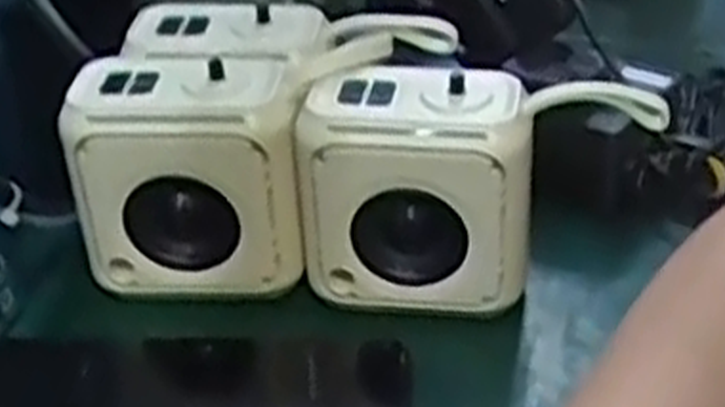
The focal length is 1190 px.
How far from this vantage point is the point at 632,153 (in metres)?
0.527

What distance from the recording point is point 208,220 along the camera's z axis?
47.9 centimetres

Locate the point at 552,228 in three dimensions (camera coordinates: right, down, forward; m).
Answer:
(0.082, 0.011, 0.512)

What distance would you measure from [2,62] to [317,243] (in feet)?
0.518

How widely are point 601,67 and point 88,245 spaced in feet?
0.792

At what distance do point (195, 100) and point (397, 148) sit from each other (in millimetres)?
85

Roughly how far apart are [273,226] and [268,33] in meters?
0.090

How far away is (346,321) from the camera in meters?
0.493

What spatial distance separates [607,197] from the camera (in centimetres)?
53.8

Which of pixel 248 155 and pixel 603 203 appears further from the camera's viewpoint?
pixel 603 203

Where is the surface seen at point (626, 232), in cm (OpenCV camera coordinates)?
(12.1, 1.3, 53.9)

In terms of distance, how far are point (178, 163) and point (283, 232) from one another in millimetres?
49

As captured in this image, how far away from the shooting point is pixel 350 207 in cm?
46.3

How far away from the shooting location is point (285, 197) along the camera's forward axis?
46.7 centimetres

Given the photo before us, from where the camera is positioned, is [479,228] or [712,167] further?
[712,167]

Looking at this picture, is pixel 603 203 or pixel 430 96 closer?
pixel 430 96

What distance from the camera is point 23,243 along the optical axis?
0.490m

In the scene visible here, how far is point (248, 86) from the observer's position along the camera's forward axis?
1.572 ft

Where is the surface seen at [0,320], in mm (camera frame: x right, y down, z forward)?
(-142, 46, 478)

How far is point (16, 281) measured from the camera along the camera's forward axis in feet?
1.597

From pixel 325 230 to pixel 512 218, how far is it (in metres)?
0.074
